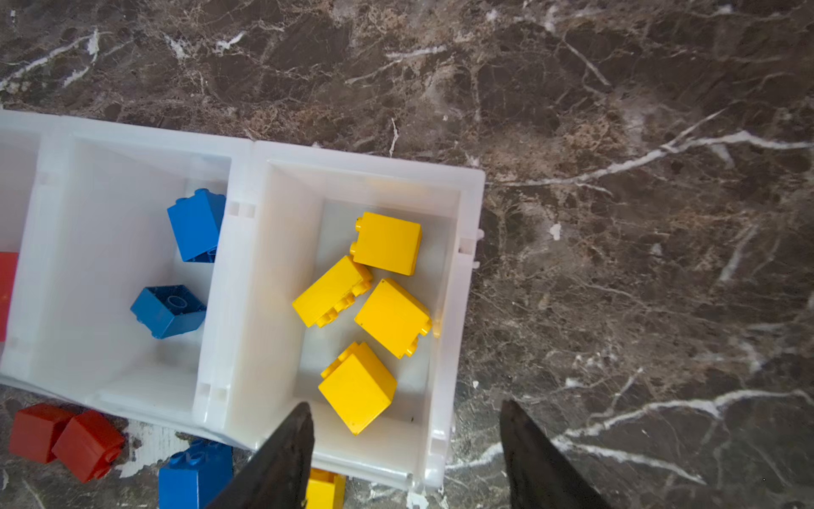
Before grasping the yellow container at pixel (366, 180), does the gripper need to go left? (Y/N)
Y.
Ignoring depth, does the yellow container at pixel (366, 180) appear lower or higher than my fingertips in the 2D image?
Higher.
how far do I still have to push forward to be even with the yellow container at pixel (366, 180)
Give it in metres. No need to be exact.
0.09 m.
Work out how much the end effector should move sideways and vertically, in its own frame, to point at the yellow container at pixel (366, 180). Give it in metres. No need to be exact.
0.02 m left, 0.05 m up.
